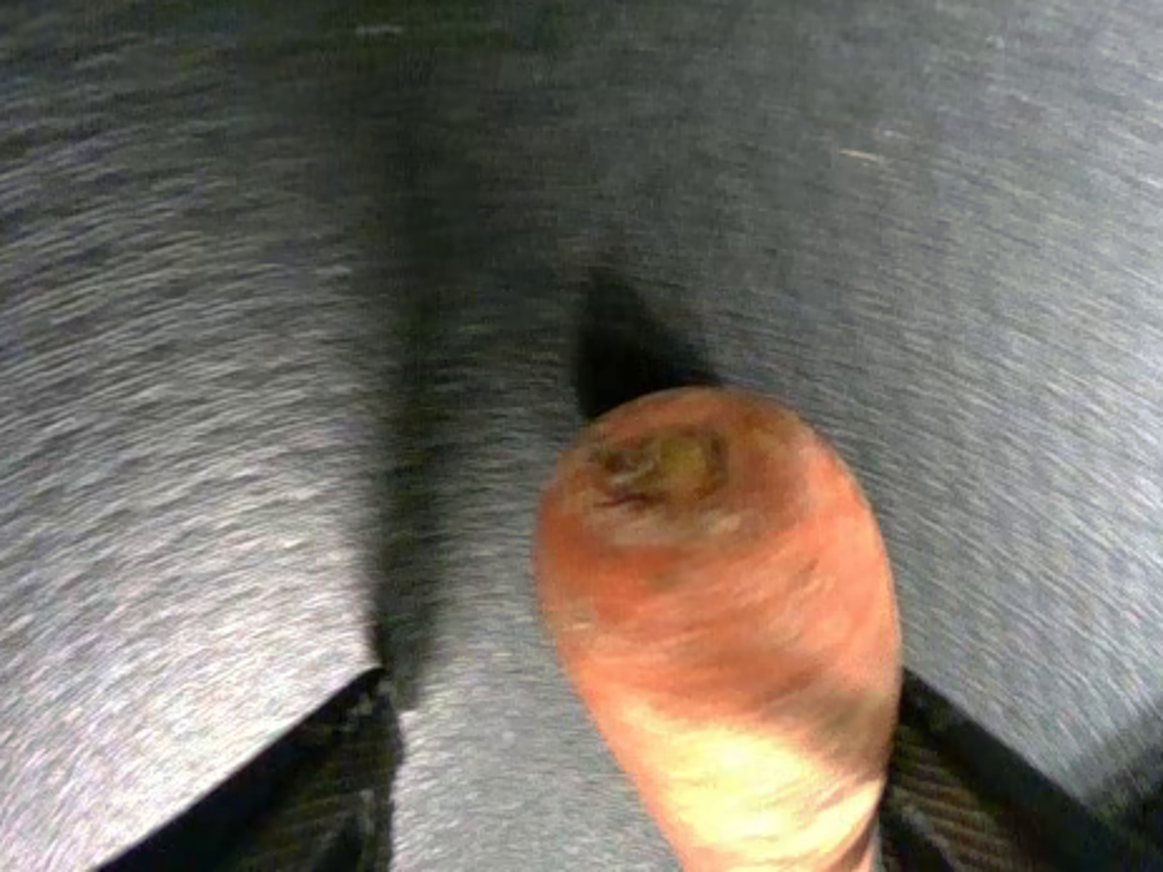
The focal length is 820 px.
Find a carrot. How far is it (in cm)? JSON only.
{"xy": [714, 561], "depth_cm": 6.8}
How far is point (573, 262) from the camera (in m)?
0.073
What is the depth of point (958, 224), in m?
0.075
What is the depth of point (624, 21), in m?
0.063
